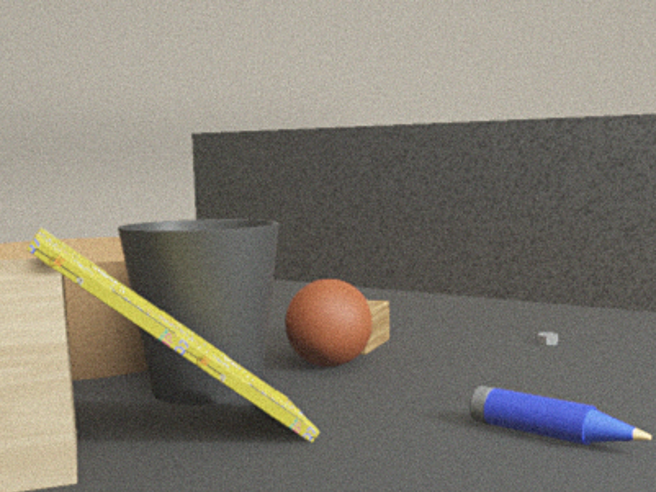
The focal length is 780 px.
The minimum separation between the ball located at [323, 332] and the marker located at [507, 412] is 110 mm.
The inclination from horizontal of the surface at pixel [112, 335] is 78°.
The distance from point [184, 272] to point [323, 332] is 105 mm.
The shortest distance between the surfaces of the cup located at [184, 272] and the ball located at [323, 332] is 22 mm.
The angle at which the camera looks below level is 6°.
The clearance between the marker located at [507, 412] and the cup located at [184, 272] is 127 mm.
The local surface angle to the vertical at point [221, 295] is 8°.
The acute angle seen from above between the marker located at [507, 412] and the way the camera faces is 49°.
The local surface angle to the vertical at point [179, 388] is 8°.
